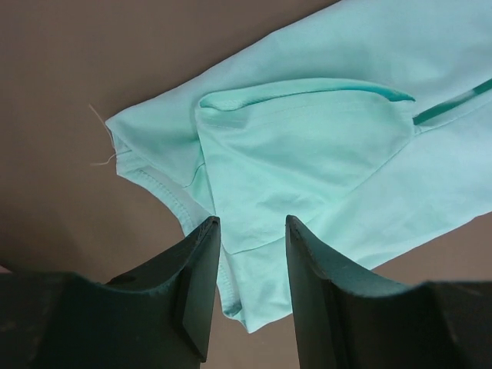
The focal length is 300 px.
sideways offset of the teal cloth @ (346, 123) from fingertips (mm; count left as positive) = -73
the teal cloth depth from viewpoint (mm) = 234
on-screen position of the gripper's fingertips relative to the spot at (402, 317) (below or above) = above
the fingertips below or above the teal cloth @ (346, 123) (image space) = below
